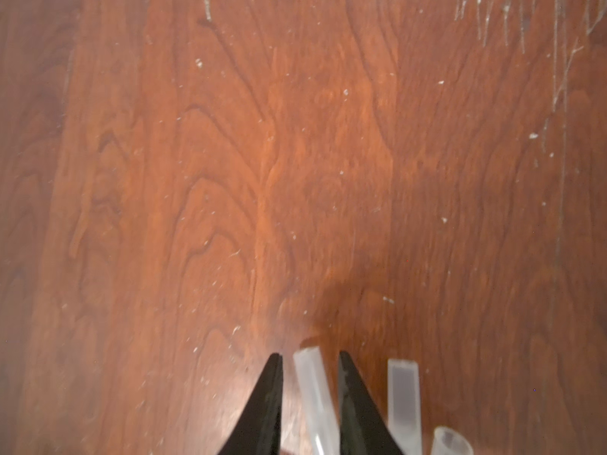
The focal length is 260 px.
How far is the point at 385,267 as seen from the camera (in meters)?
0.112

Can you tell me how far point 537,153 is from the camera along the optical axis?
0.101 m

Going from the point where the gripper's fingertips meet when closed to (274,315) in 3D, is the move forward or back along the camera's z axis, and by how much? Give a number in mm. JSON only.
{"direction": "forward", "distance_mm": 27}

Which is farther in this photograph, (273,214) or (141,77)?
(141,77)

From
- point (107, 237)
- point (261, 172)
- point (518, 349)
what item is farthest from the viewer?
point (107, 237)

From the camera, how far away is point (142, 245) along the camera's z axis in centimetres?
14.6

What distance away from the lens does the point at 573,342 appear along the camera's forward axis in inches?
3.65

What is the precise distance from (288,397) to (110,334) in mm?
105

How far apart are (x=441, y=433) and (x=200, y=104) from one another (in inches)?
7.29

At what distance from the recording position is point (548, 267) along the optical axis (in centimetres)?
9.7

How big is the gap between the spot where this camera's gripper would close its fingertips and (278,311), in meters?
0.033

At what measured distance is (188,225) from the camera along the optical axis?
140 millimetres

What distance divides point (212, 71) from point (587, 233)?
0.618 ft

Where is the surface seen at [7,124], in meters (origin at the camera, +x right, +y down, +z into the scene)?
(-0.209, -0.068, 0.185)

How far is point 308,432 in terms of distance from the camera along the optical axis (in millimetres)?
113

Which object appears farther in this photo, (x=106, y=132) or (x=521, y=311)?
(x=106, y=132)

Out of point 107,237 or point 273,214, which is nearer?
point 273,214

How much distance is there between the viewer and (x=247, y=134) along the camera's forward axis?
136 mm

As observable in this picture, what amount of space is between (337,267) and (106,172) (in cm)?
14.9

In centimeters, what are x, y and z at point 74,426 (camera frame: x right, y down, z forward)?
(-12.6, 10.3, 14.6)

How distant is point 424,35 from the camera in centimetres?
11.6

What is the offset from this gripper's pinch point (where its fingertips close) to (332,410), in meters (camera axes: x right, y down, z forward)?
(0.009, 0.024, 0.015)

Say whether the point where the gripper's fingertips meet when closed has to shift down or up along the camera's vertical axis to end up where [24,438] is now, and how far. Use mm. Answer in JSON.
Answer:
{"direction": "down", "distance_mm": 65}

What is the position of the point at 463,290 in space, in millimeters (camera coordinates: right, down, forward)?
(66, 24, 103)

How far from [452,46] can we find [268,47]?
9.1 cm

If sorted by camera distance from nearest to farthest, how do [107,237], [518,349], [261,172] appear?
[518,349] → [261,172] → [107,237]

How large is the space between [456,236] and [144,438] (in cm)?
17.7
